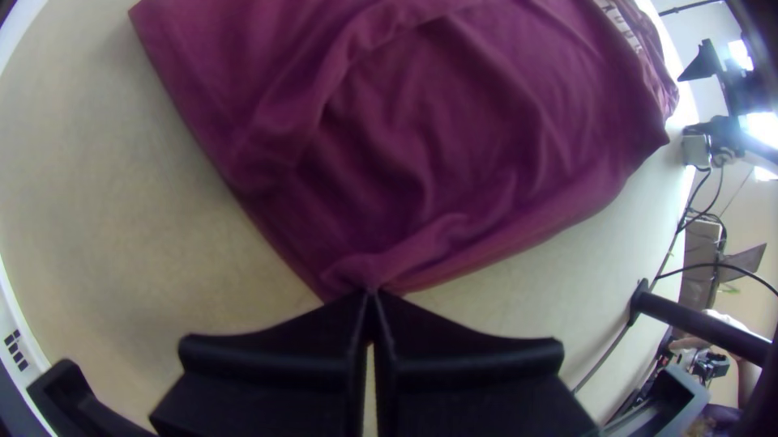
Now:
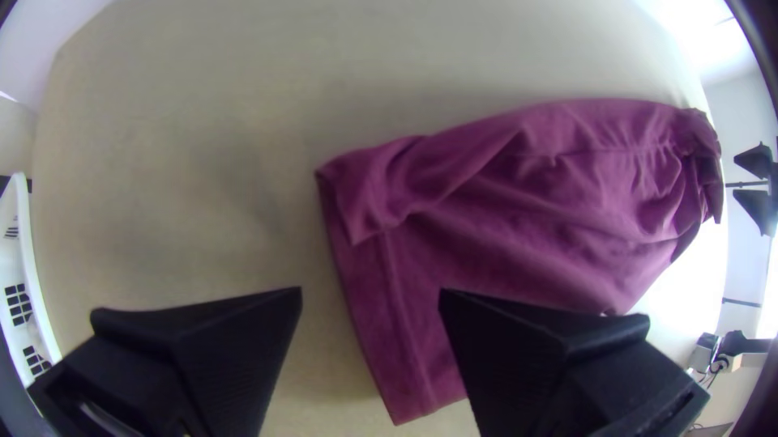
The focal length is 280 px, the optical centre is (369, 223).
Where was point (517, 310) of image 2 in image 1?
on the gripper
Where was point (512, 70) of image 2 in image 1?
out of view
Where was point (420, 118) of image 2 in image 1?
out of view
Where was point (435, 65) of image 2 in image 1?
out of view
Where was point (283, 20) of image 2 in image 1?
out of view
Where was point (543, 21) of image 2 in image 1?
out of view
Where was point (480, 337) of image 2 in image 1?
on the gripper
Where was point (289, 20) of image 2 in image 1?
out of view
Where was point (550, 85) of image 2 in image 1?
out of view
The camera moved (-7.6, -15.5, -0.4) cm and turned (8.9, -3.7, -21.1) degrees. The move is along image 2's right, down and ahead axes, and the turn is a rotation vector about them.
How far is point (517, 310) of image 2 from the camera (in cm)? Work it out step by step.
In image 1: it moves with the camera, so can't triangulate
Depth by eye ≈ 6.5 cm
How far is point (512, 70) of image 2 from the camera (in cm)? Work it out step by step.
In image 1: out of view, so can't triangulate
Depth by eye ≈ 14.6 cm
